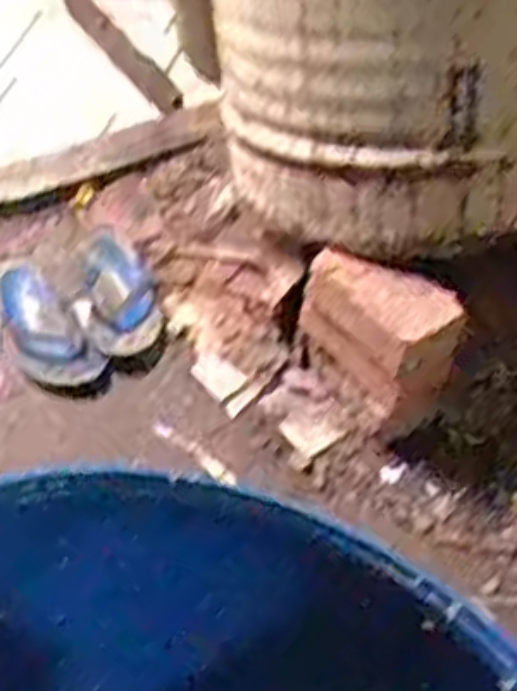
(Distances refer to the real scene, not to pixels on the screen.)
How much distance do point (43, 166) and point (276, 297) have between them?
52.4 cm

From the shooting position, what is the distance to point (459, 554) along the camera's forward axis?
4.673ft

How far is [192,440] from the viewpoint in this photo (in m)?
1.54

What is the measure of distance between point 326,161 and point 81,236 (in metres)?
0.53

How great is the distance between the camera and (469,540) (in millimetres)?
1421

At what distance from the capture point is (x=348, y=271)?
1.42m

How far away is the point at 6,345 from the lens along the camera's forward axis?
161.5cm

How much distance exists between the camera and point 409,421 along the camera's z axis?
157.5 cm

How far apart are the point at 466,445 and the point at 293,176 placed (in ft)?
1.47

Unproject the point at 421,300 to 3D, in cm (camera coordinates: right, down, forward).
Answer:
(20.4, -5.4, 138.7)

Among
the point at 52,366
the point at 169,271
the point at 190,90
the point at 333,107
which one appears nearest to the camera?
the point at 333,107

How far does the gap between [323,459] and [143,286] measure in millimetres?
429

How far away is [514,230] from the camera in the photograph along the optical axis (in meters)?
1.42

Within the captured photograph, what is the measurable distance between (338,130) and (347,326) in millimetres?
245

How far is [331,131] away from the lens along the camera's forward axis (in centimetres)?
139.5

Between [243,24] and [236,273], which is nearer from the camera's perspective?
[243,24]

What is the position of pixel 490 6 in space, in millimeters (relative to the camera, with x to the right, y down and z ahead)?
(253, -369, 1265)

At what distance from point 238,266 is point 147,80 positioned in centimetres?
65.4

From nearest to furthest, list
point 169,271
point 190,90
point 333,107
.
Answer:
point 333,107
point 169,271
point 190,90

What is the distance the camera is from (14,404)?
1.54 metres

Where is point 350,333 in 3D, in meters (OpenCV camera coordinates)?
(0.120, -0.014, 1.441)

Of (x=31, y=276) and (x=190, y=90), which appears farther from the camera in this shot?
(x=190, y=90)
